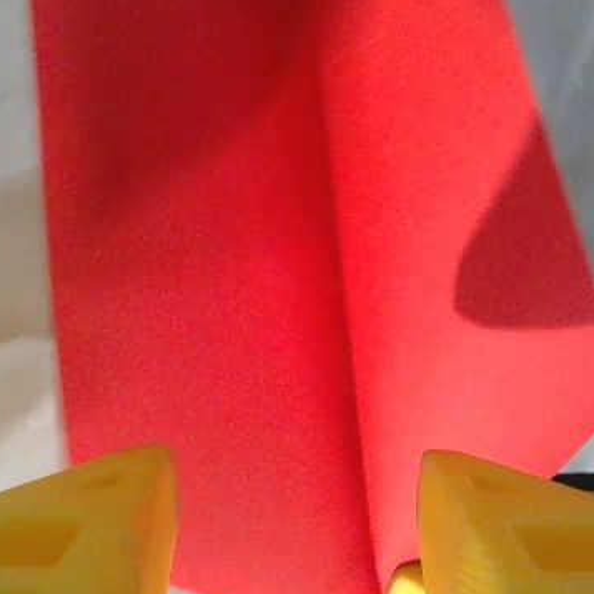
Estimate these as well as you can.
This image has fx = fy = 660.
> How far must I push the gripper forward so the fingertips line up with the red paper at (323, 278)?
around 5.0 centimetres
